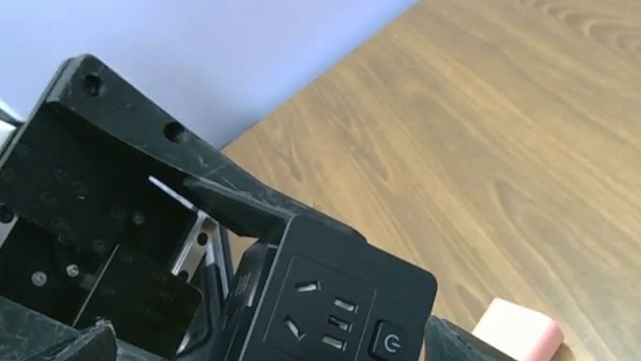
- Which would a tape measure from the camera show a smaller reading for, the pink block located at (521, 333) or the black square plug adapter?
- The black square plug adapter.
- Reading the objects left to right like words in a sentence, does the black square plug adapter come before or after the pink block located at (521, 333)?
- Before.
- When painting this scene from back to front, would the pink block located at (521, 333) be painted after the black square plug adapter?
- No.
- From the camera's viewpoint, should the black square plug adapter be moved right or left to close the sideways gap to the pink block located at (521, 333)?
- Right.
